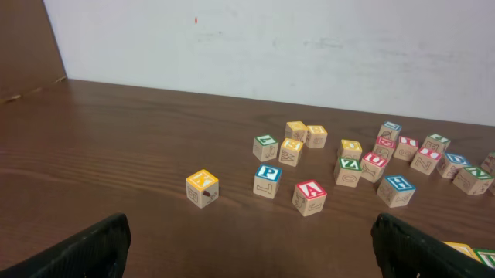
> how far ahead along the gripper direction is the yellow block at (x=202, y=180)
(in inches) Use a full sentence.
Depth-wise, along the approach, the yellow block at (x=202, y=180) lies in front of the fingers by 7.4 inches.
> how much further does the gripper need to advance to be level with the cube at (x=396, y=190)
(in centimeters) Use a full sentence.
Moving straight along its axis, the tool tip reaches the level of the cube at (x=396, y=190) after 19.0 centimeters.
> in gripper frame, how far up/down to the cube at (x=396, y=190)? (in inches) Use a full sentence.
The gripper's vertical error to the cube at (x=396, y=190), expressed in its own frame, is 5.1 inches down.
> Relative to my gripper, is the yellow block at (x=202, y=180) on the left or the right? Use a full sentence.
To reach the yellow block at (x=202, y=180), the hand has to go left.
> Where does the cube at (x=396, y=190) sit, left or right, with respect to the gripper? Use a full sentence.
The side of the gripper that the cube at (x=396, y=190) is on is the right.
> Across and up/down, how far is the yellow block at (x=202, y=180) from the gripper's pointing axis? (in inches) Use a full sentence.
The sideways and vertical offset from the gripper's axis to the yellow block at (x=202, y=180) is 2.3 inches to the left and 4.4 inches down.
